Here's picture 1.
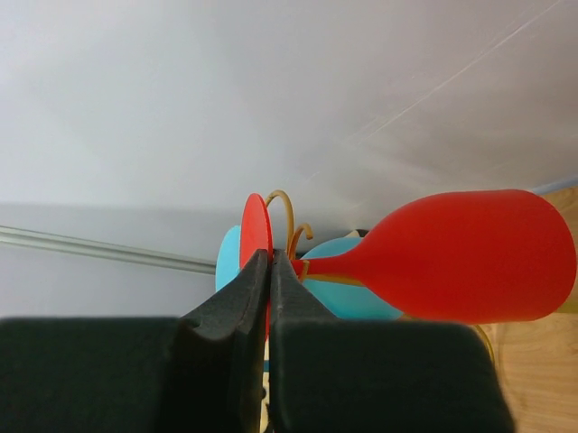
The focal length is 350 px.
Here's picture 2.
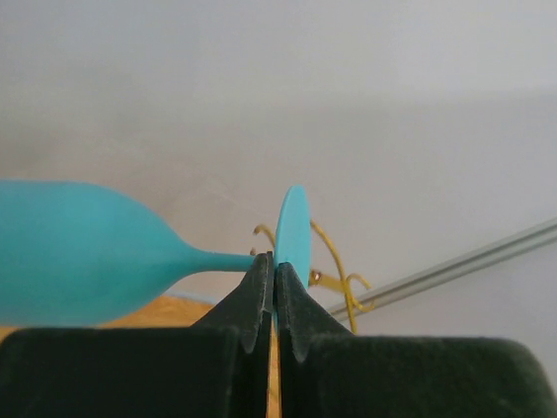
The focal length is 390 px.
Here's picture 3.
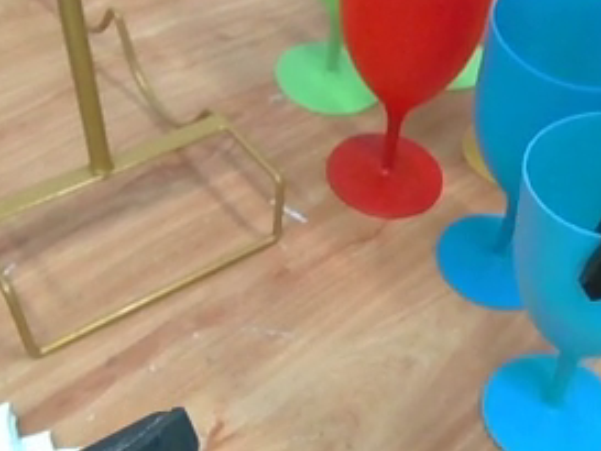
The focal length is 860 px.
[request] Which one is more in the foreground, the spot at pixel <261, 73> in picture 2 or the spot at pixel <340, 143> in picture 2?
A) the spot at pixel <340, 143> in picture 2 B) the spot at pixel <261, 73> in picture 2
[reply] B) the spot at pixel <261, 73> in picture 2
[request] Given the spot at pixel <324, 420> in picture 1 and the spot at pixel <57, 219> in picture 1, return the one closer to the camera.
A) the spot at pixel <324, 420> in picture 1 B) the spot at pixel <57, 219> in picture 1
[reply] A) the spot at pixel <324, 420> in picture 1
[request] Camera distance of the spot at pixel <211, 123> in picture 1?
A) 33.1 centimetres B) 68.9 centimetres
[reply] A) 33.1 centimetres
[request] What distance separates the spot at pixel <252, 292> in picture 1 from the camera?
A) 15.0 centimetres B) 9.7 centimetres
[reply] B) 9.7 centimetres
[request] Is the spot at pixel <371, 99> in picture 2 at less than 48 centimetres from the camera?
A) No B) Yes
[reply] B) Yes
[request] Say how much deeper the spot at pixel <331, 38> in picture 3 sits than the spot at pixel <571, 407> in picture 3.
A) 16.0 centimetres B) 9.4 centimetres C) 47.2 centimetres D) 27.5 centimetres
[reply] A) 16.0 centimetres
